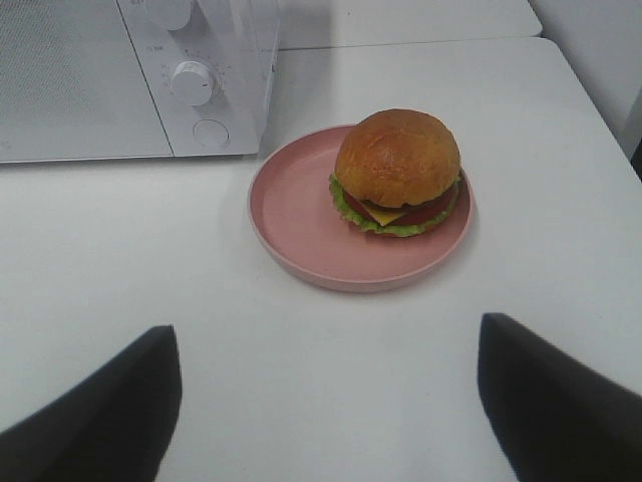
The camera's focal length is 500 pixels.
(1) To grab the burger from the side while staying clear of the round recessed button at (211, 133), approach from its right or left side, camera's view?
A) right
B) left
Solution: A) right
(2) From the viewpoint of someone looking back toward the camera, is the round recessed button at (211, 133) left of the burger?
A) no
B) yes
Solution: A) no
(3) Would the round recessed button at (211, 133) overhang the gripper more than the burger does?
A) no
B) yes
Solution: A) no
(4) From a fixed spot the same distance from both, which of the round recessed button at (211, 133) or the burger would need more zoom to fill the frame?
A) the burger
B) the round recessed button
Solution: B) the round recessed button
